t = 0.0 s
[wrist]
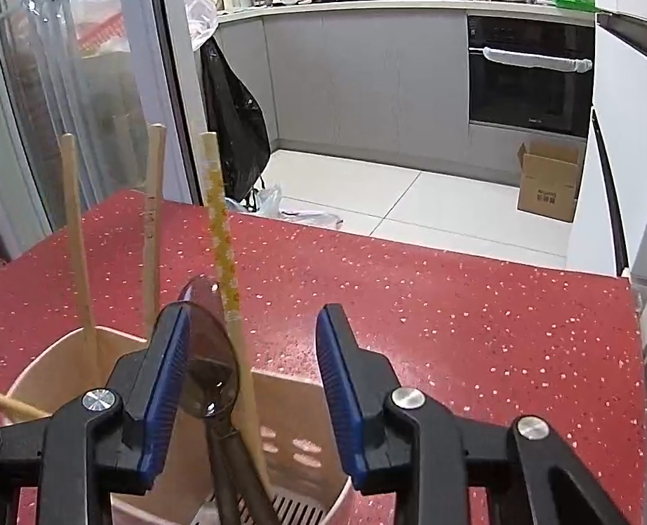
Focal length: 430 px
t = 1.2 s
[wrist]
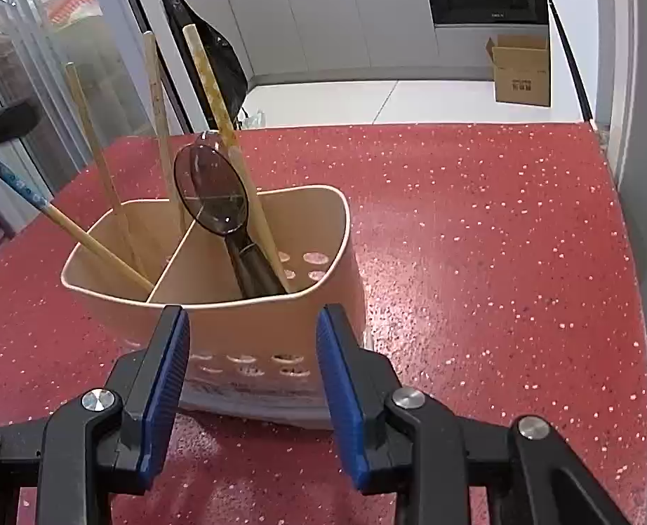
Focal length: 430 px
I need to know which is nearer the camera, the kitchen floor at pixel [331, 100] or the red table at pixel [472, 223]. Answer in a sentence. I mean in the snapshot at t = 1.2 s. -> The red table is closest.
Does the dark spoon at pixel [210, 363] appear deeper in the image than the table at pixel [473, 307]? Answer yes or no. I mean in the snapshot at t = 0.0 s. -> no
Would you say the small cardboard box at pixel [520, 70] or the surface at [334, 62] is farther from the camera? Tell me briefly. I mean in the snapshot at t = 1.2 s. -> the surface at [334, 62]
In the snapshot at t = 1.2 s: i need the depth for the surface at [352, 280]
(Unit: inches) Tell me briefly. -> 7.7 inches, roughly.
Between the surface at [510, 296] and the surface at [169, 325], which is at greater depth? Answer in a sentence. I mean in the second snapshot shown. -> The surface at [510, 296] is the farther one.
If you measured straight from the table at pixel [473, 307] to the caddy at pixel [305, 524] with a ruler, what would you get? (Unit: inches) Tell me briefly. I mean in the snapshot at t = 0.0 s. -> Somewhere around 10.1 inches.
